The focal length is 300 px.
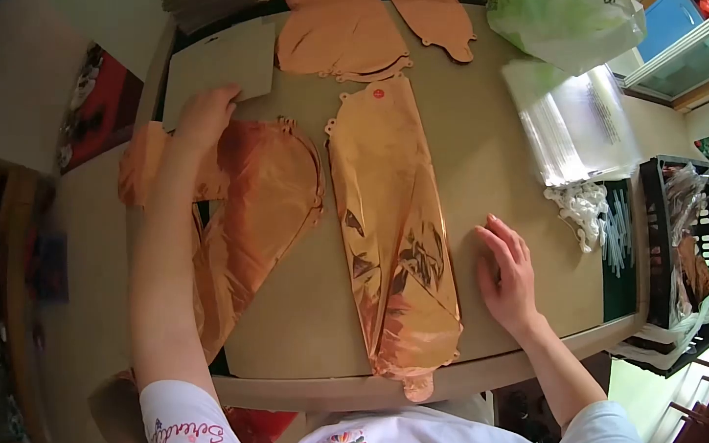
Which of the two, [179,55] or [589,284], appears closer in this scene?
[589,284]

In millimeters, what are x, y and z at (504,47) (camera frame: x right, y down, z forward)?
(241, -301, 400)

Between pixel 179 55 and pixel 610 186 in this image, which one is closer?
pixel 610 186

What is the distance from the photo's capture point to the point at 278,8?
43.7 cm

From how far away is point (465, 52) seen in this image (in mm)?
400

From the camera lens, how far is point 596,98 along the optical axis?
0.364m

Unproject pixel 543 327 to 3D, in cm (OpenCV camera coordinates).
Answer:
(24.2, 13.6, 31.6)

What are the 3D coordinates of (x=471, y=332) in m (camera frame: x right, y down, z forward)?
(0.152, 0.146, 0.357)

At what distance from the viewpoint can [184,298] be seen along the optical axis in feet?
0.902

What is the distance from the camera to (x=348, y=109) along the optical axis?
0.398 meters

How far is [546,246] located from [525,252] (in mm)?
77

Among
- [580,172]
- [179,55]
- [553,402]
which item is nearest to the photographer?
[553,402]

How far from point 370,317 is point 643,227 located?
0.520 meters

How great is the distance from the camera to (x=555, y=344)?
303mm

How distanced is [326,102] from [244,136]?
0.129 m

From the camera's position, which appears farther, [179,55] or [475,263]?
[179,55]

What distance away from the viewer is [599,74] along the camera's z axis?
0.370 m

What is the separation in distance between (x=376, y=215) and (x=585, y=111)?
0.390m

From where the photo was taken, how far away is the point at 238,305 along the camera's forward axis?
38.7 centimetres

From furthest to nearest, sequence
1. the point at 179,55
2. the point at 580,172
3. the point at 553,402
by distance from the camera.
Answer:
the point at 179,55 → the point at 580,172 → the point at 553,402

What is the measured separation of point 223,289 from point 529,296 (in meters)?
0.409

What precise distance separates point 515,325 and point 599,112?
1.283 ft

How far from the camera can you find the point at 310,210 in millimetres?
387
